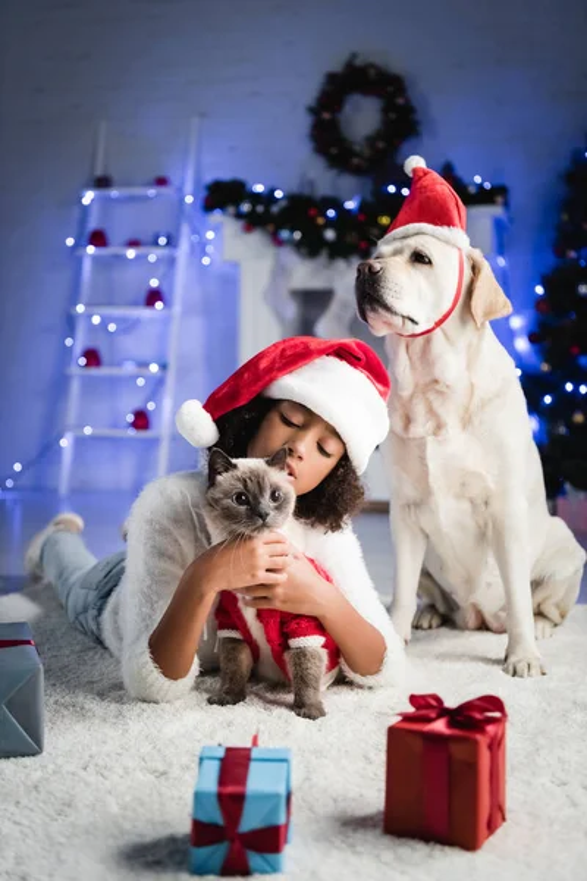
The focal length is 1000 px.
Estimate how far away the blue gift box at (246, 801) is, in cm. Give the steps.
Opposite edges: (243, 746), (243, 876)
True size: about 14.1 cm
Size in the image = 876 - 746 = 130 px
Distance = focal length * true size / size in the image = 1000 * 14.1 / 130 = 108.5 cm
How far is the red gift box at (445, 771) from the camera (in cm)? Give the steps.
Opposite edges: (437, 695), (437, 843)
True size: about 17.5 cm
Size in the image = 843 - 695 = 148 px
Distance = focal length * true size / size in the image = 1000 * 17.5 / 148 = 118.2 cm
